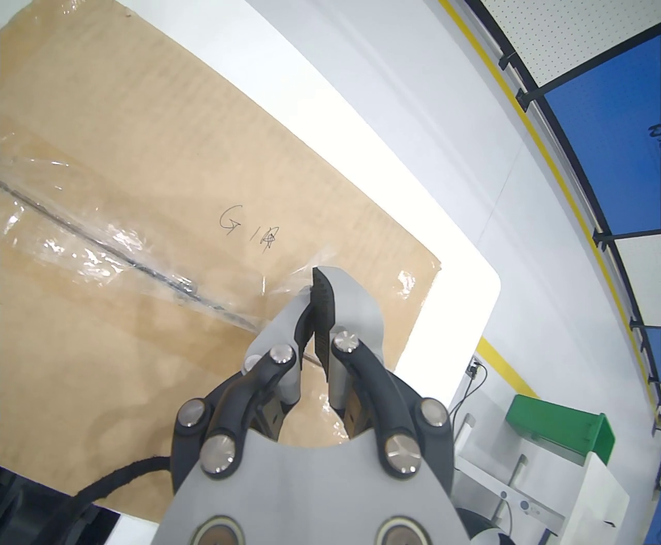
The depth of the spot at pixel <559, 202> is 182 cm.
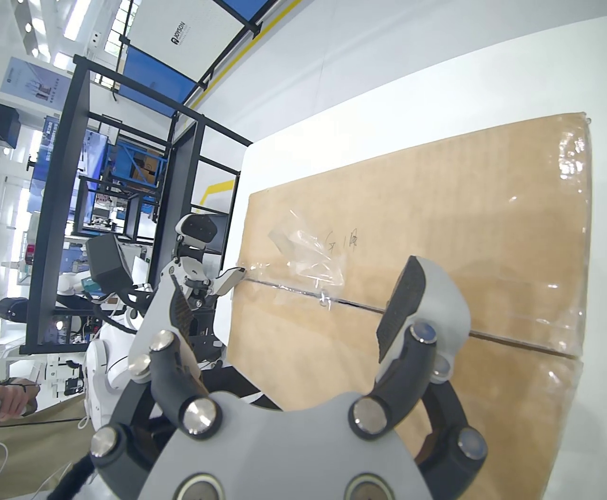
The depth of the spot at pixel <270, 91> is 194 cm.
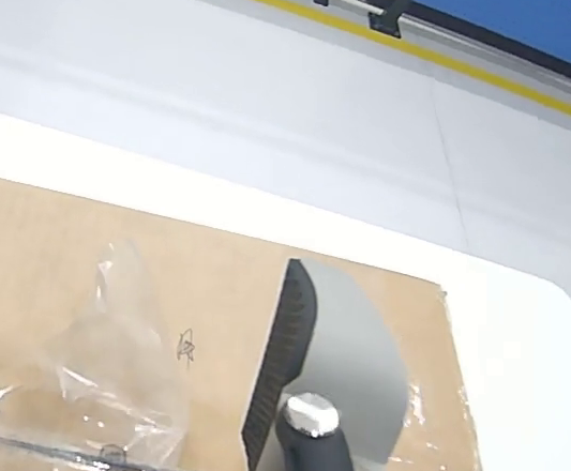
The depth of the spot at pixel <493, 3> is 245 cm.
